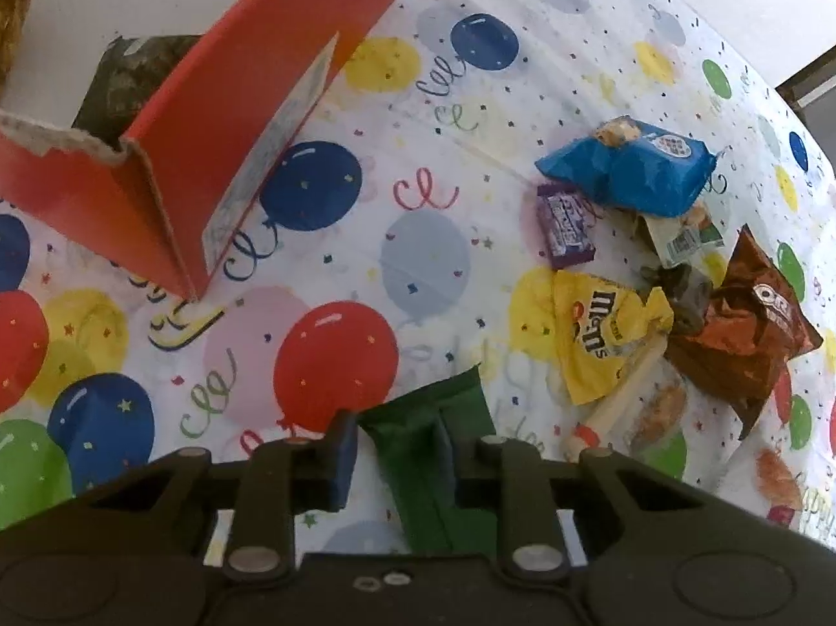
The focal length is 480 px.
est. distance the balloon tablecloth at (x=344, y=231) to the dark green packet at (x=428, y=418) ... 3 in
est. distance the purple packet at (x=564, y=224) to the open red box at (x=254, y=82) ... 6 in
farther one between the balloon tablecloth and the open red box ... The balloon tablecloth
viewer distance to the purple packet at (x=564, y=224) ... 8 in
